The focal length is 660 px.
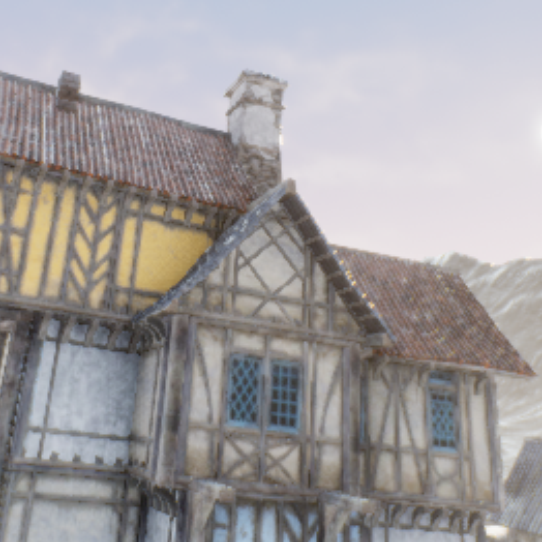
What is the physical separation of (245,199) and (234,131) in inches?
130

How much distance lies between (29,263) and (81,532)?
546 centimetres

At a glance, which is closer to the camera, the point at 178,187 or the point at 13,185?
the point at 13,185

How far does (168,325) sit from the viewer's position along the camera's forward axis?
13474 mm

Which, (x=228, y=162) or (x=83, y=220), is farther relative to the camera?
(x=228, y=162)

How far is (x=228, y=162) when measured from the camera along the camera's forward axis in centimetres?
1778

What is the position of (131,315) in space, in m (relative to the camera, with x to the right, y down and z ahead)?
(-3.12, 0.93, 14.58)

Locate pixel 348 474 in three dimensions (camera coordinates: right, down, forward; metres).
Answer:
(1.37, 3.85, 14.31)

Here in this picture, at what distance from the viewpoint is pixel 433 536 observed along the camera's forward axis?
17.0m

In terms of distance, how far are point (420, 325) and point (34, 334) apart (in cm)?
940

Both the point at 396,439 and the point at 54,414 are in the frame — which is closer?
the point at 54,414

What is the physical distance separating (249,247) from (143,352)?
3.36 m

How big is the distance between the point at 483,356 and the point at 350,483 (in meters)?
5.19

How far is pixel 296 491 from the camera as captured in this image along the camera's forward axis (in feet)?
45.1

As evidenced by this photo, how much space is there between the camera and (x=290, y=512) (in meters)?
13.9

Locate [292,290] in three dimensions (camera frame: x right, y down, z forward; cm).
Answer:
(36, 33, 1459)

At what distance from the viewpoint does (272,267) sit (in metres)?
14.5

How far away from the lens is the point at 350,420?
47.9ft

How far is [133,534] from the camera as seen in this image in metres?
14.6

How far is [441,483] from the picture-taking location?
16657 millimetres

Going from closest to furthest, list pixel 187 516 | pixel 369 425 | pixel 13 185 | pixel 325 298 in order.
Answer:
pixel 187 516 → pixel 13 185 → pixel 325 298 → pixel 369 425

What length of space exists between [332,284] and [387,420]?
11.6 ft

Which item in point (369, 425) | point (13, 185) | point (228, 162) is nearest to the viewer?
point (13, 185)
